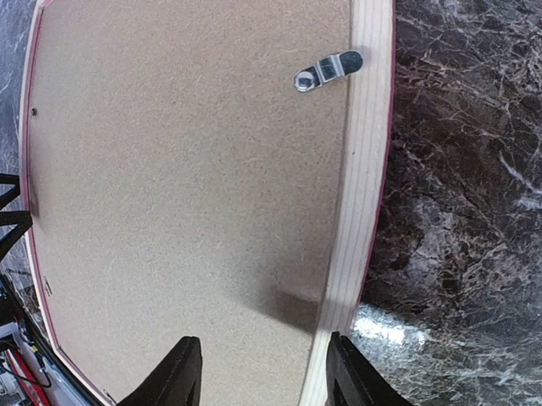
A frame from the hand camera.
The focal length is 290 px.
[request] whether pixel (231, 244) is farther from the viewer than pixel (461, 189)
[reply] Yes
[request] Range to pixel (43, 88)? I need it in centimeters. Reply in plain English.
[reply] The depth is 19.8 cm.
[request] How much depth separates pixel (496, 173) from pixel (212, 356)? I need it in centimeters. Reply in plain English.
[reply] 6.2 cm more distance.
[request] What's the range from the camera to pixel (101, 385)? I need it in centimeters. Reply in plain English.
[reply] About 23.1 cm.
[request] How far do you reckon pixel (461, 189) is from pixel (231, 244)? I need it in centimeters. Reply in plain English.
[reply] Somewhere around 9.5 cm.
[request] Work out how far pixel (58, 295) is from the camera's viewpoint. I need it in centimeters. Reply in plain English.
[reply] The camera is 23.5 cm from pixel (58, 295).
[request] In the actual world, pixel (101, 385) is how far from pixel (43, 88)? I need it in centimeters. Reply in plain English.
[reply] Approximately 30.0 cm.
